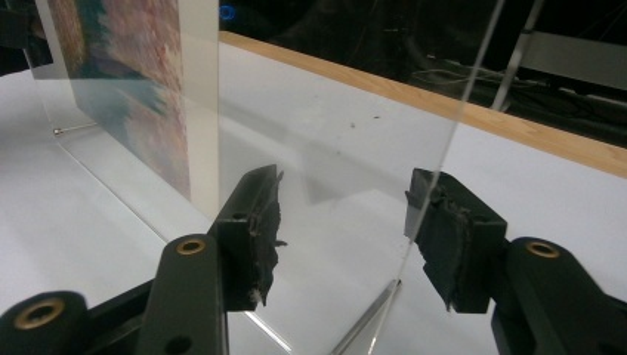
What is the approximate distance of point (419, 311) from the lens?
176 millimetres

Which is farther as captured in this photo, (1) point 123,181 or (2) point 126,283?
(1) point 123,181

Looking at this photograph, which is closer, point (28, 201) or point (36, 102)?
point (28, 201)

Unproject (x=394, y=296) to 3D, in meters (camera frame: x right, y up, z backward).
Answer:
(0.046, -0.068, -0.182)

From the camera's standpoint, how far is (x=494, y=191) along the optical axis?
0.249 meters

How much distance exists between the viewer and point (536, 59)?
1.412m

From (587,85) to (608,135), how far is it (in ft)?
1.254

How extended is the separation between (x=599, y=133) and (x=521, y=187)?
1.654 meters

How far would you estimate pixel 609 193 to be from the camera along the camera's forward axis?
246mm

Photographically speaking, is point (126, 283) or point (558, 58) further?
point (558, 58)

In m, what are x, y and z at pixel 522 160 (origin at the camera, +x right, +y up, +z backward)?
(0.182, 0.014, -0.277)

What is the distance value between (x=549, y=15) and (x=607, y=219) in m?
1.608

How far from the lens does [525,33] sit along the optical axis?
4.369 feet

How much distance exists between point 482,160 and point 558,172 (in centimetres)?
5.9

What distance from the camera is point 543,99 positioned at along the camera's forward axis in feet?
5.515

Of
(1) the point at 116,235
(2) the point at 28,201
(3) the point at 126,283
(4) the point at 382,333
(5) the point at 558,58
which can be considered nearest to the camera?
(4) the point at 382,333

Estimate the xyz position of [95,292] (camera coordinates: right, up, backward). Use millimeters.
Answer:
(-127, -67, -186)

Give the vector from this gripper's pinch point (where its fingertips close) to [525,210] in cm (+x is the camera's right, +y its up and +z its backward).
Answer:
(14.6, -1.8, -12.0)

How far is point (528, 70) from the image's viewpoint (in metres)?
1.764

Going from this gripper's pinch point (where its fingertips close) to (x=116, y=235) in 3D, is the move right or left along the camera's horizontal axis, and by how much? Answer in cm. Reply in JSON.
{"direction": "left", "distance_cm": 14.3}

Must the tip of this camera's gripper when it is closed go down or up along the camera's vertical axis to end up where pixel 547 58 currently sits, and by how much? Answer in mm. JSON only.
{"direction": "up", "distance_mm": 524}

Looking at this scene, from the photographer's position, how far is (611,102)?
1625mm

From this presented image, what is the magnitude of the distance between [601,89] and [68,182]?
221.1 centimetres

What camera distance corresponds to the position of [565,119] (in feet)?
5.026

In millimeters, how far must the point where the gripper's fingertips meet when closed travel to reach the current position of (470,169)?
200

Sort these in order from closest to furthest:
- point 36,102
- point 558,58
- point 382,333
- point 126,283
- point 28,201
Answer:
point 382,333, point 126,283, point 28,201, point 36,102, point 558,58

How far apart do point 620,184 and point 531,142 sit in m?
0.092
